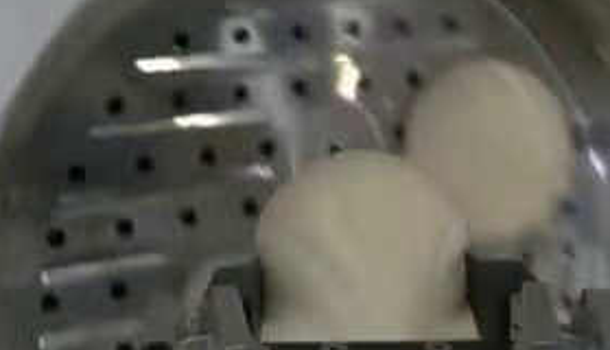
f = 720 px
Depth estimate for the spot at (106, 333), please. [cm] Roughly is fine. 28 cm
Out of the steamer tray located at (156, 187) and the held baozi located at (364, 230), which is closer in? the held baozi
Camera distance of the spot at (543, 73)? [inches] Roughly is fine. 13 in
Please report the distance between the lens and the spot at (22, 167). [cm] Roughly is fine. 26 cm
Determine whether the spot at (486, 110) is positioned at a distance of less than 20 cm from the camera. no
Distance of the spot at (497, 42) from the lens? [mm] 333 mm
